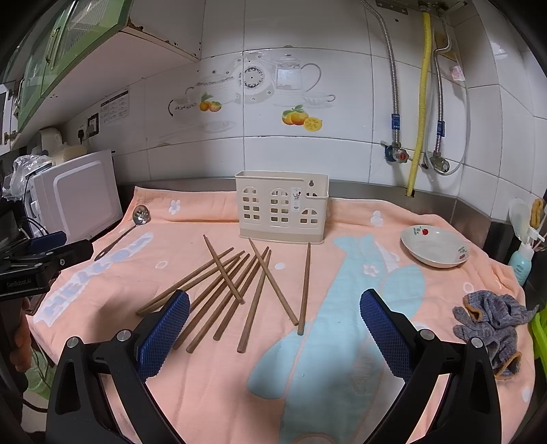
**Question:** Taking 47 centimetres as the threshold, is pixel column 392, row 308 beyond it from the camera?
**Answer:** No

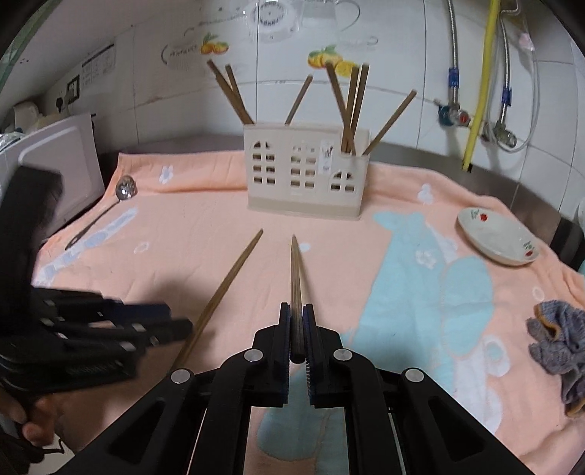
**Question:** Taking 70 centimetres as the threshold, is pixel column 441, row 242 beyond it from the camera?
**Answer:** No

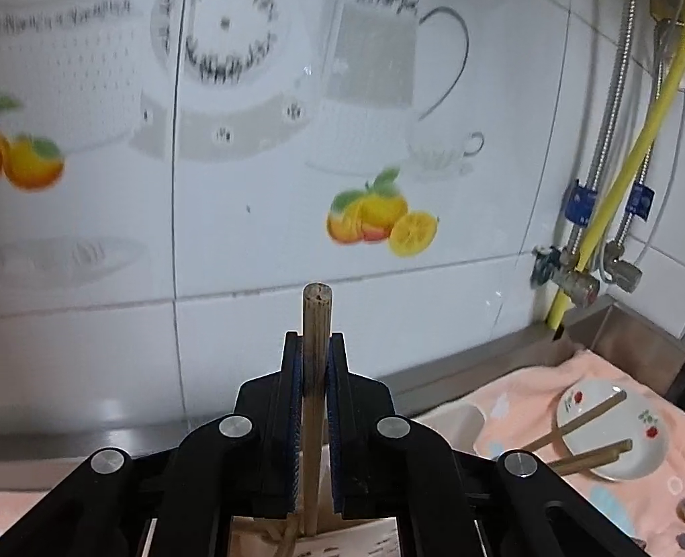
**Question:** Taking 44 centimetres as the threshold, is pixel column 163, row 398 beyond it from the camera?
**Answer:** No

